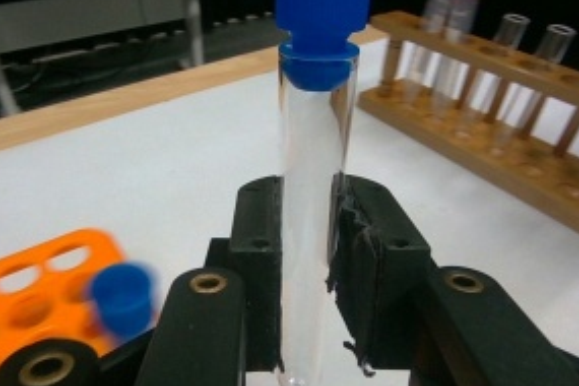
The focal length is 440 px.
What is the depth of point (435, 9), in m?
0.332
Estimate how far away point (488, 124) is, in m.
0.375
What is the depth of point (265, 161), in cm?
35.1
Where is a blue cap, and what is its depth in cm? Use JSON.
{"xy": [120, 289], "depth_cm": 10.7}
